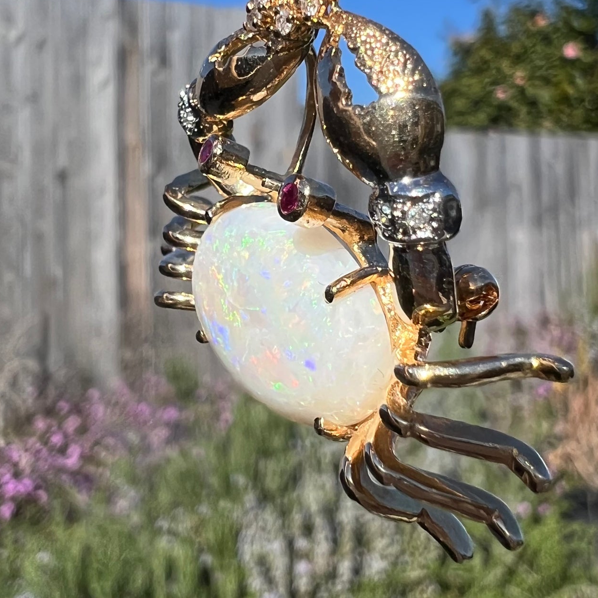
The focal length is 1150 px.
What would a ruler say the crab leg at x=485, y=371 is, lengthwise, in centimeters? Answer in a sentence. The length of the crab leg at x=485, y=371 is about 1.2 centimetres.
How wide should I open the fingers to get around the crab claw at x=386, y=119, in centimeters? Answer in a sentence. A gripper closing on the crab claw at x=386, y=119 needs an opening of about 0.9 centimetres.
For this image, determine the depth of the crab leg at x=485, y=371. (in centimeters) Answer in a sentence. The camera sees the crab leg at x=485, y=371 at a depth of 8.0 centimetres.
